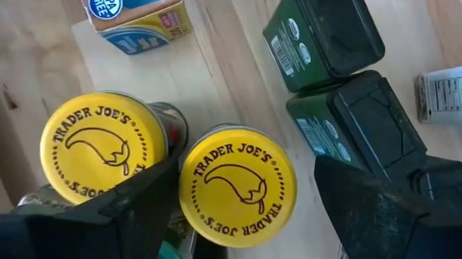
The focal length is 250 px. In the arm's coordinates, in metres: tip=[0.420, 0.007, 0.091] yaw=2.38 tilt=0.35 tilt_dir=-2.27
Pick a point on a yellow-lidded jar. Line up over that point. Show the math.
Yellow-lidded jar: at (236, 184)
Going straight down, the gripper lands at: (245, 166)
Error right in the picture ≈ -0.004 m
Error up in the picture ≈ -0.006 m
Picture right, in the arm's axes = (cos(yaw), sin(yaw)) = (cos(2.38), sin(2.38)) = (-0.724, 0.690)
Picture up, in the arm's axes = (-sin(yaw), cos(yaw)) = (-0.690, -0.724)
Move = error right · picture right + error up · picture up = -0.004 · (-0.724, 0.690) + (-0.006) · (-0.690, -0.724) = (0.007, 0.002) m
Target = tip + move = (0.420, 0.007) + (0.007, 0.002) = (0.427, 0.009) m
Distance to move = √(0.007² + 0.002²) = 0.007 m
Lined up to begin with (within 0.02 m)? 0.007 < 0.02, so yes
